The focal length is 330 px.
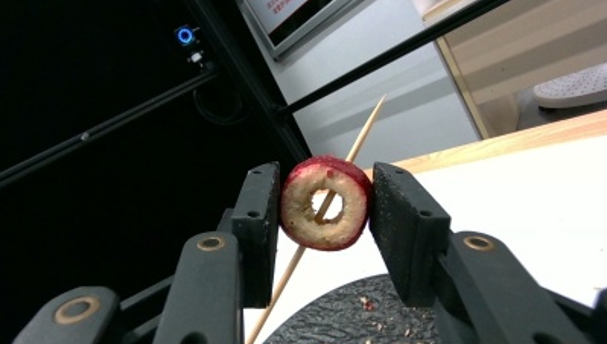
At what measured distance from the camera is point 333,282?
0.327m

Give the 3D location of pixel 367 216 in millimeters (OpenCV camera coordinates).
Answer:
(20, 14, 104)

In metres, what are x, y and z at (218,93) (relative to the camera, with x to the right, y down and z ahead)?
(-0.406, -0.373, 1.572)

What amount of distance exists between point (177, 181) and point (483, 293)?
144.8cm

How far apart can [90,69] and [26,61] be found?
183 millimetres

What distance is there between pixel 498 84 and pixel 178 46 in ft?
4.461

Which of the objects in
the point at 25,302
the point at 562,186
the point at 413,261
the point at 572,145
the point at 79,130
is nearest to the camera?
the point at 413,261

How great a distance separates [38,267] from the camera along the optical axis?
1042mm

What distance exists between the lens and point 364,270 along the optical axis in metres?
0.317

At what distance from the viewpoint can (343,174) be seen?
0.101m

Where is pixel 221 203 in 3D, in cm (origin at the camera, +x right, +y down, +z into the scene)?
(-37.7, 14.3, 151.1)

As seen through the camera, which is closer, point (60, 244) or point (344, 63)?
point (60, 244)

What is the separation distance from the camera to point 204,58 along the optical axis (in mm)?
1526

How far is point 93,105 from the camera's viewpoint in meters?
1.200

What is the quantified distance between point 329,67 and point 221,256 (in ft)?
5.243

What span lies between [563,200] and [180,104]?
4.693 ft

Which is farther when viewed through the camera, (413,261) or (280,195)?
(280,195)

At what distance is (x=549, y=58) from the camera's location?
1194 mm

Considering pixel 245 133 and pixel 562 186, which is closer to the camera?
pixel 562 186

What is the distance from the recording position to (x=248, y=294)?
0.077 m

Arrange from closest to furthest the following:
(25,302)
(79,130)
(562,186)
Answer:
(562,186), (25,302), (79,130)

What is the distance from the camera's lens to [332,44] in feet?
4.967

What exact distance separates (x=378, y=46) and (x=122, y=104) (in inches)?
41.96
